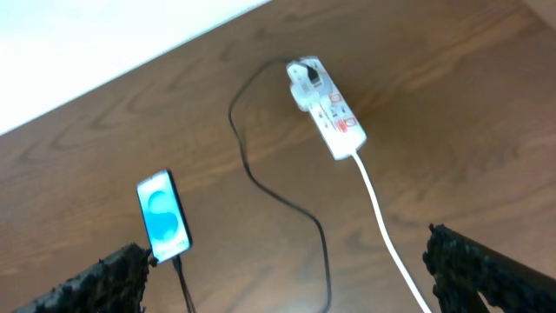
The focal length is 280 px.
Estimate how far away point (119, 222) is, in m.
0.542
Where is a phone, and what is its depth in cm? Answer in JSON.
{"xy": [167, 227], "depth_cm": 51.0}
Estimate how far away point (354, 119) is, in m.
0.489
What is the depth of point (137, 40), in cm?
59.5
